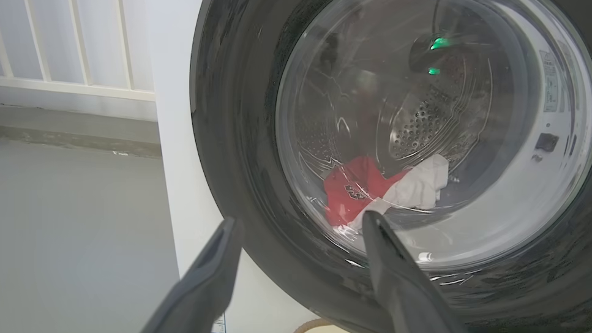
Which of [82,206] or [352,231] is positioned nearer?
[352,231]

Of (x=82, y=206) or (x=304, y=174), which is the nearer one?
(x=304, y=174)

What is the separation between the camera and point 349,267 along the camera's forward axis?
380mm

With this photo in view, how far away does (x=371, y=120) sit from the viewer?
39.6 cm

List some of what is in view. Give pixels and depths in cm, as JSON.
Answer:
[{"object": "white railing", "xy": [42, 46], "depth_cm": 100.6}, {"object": "door", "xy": [238, 108], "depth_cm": 32.1}]

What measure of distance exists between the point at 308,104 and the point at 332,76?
45 millimetres

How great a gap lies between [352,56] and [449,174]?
0.215m

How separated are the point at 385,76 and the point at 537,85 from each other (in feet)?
0.545

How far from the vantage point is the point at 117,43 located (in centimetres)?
98.4

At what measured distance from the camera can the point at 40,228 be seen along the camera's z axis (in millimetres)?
772

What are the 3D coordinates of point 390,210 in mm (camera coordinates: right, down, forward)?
(134, 62, 422)

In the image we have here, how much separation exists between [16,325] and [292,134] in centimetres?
62.7

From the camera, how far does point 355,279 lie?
0.378 metres

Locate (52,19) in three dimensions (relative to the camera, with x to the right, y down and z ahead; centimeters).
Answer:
(-78.2, -47.2, 96.1)

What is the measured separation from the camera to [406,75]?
0.356 meters

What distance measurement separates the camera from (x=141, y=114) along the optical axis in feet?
3.835

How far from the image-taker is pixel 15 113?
117.0 cm

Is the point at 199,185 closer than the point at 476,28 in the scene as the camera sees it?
No
